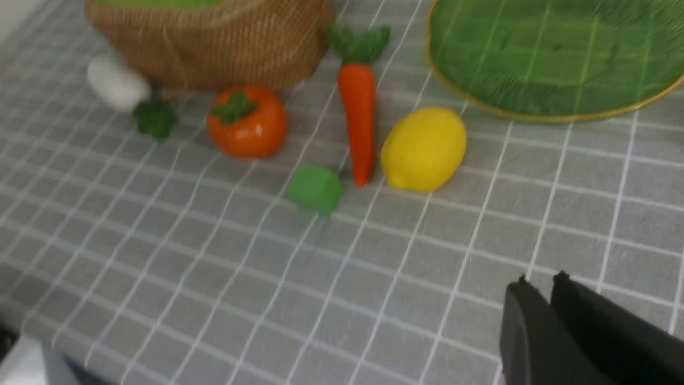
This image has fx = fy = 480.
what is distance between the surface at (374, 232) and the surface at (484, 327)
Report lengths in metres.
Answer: Approx. 0.124 metres
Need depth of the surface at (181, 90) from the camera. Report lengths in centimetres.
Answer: Approx. 61.9 centimetres
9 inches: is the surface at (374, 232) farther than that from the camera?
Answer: Yes
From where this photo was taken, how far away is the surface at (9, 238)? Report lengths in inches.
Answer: Approx. 22.3 inches
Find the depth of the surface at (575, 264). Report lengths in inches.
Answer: Approx. 14.6 inches
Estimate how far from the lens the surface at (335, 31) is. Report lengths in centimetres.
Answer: Approx. 53.4 centimetres
